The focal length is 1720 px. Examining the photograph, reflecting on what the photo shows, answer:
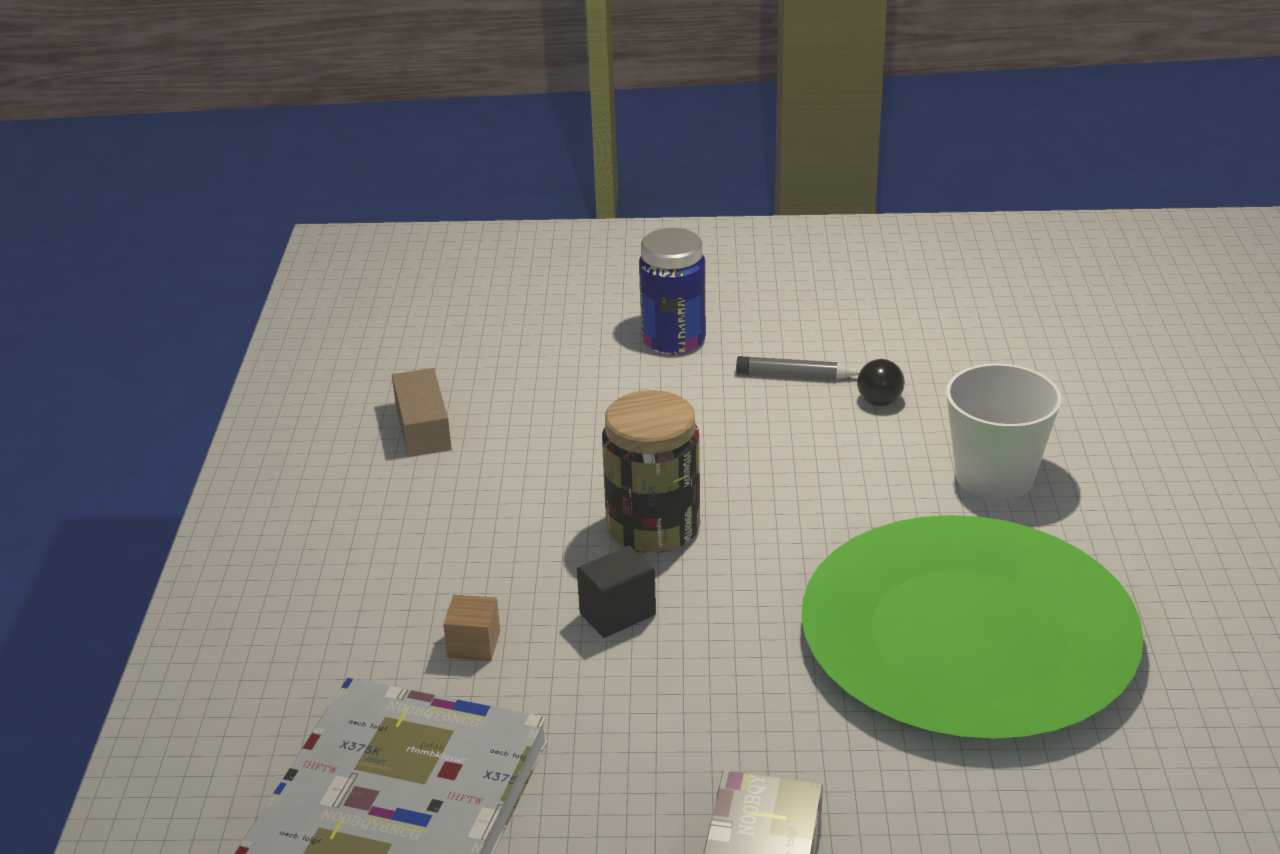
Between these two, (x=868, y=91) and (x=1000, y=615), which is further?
(x=868, y=91)

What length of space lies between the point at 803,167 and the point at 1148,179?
0.881 meters

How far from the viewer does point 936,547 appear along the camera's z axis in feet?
4.412

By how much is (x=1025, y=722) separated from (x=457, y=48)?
265.3cm

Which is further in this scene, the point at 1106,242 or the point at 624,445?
the point at 1106,242

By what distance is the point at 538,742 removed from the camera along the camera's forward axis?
1182 mm

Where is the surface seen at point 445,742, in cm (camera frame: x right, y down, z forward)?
(-13.2, 21.4, 116.7)

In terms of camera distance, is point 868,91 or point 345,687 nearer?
point 345,687

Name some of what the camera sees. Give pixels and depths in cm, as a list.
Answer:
- block [616, 591]: 126.6 cm
- ball [880, 382]: 150.0 cm

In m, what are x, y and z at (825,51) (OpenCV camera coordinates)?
(0.277, -0.562, 2.574)

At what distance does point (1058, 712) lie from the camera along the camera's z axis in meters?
1.187

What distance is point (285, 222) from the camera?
3.177 metres

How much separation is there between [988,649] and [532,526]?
0.379 m

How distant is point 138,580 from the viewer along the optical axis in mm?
2332

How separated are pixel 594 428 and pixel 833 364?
22.7 cm

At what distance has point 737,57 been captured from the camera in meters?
3.606

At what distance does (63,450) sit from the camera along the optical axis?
2591mm

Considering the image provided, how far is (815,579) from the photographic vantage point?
1.307 m
